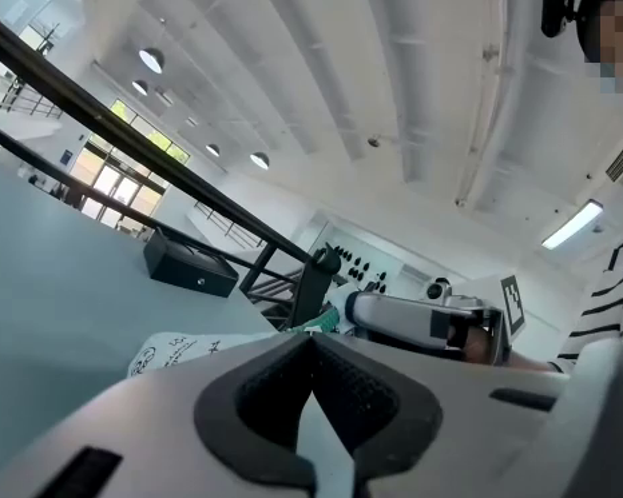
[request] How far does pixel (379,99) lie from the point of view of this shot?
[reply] Roughly 107.4 in
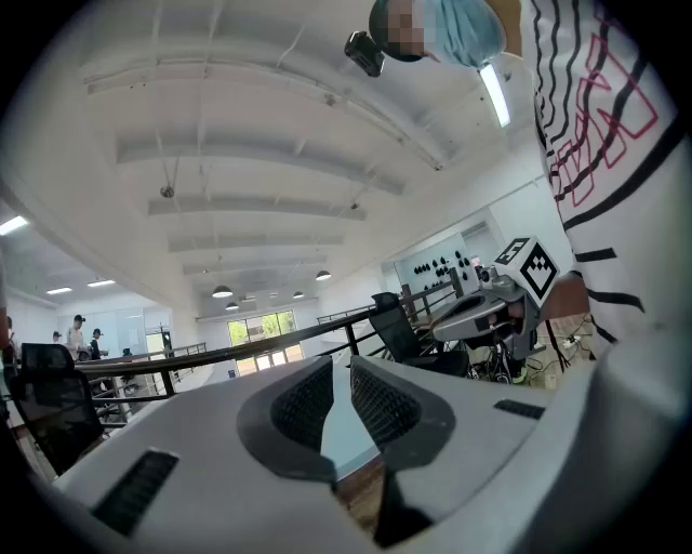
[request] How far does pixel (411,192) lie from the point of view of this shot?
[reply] Roughly 150.5 in
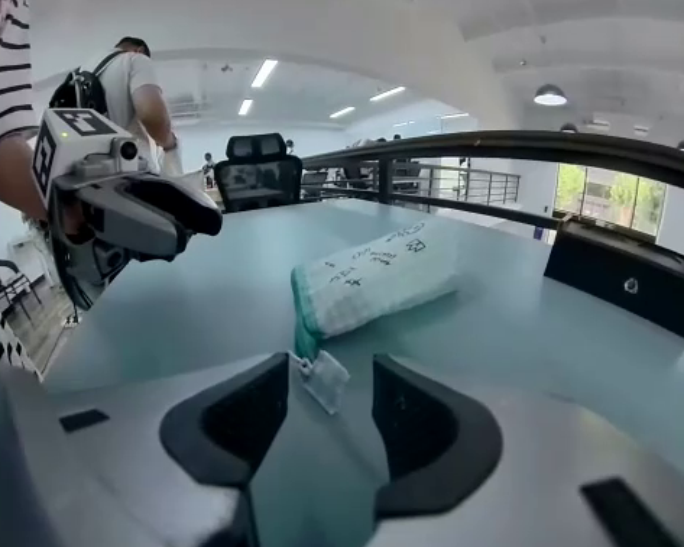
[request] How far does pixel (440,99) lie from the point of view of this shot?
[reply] Roughly 104.9 in
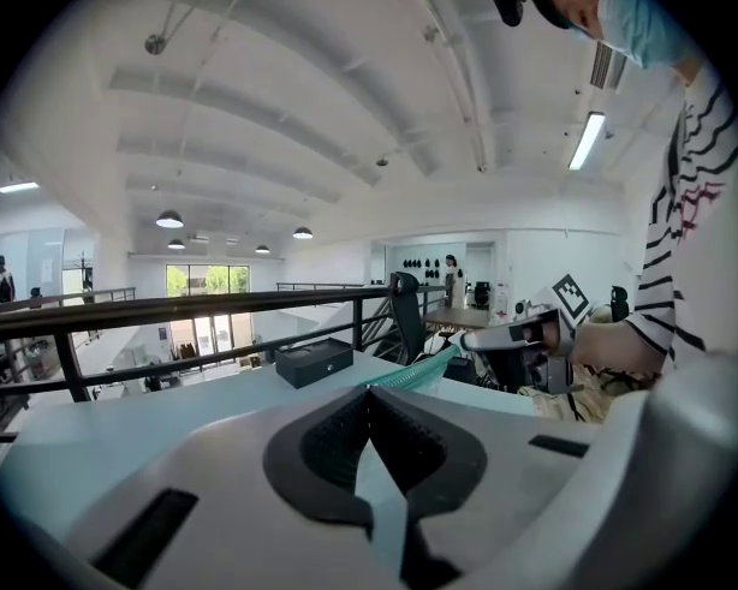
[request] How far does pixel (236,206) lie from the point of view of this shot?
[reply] Roughly 164.0 in
